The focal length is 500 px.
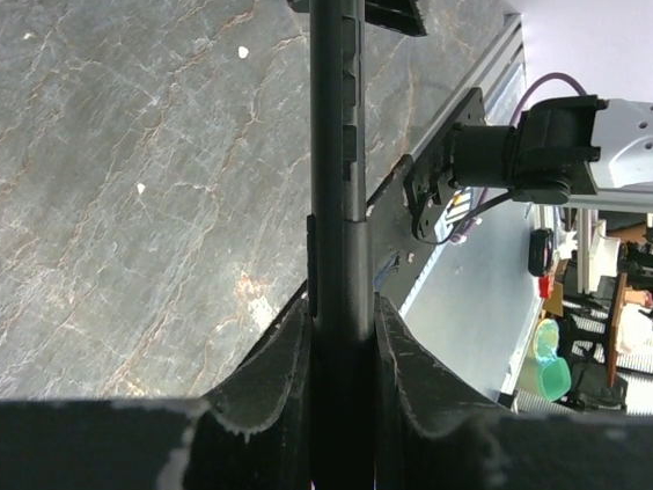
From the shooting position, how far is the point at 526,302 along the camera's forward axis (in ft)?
2.945

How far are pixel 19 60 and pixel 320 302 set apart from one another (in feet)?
0.531

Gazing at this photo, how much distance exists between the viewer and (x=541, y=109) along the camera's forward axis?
1.444 feet

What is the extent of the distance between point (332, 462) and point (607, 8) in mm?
718

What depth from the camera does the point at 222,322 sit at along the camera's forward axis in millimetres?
289

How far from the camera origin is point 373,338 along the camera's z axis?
4.24 inches

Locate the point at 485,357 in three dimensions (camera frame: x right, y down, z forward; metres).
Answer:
(0.233, 0.164, 0.721)

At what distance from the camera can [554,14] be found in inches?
25.79

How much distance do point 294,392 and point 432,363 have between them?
27 millimetres

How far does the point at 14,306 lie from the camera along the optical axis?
0.197 m

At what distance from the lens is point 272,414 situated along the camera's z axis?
6.6cm

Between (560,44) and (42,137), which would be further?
(560,44)

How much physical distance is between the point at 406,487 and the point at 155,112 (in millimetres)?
218

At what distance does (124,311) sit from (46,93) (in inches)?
3.90

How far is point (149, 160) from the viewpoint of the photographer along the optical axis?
238 millimetres

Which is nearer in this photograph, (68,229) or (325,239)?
(325,239)

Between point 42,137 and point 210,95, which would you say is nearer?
point 42,137

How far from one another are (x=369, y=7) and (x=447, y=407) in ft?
0.821

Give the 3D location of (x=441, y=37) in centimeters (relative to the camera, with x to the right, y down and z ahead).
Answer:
(11.4, -20.5, 48.5)

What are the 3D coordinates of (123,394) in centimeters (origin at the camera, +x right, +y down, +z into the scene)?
(-9.6, 7.1, 24.1)

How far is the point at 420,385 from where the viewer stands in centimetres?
8.2

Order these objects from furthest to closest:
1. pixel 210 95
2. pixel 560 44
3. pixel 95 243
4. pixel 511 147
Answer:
pixel 560 44, pixel 511 147, pixel 210 95, pixel 95 243

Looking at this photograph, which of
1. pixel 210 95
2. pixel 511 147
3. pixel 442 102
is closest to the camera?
pixel 210 95
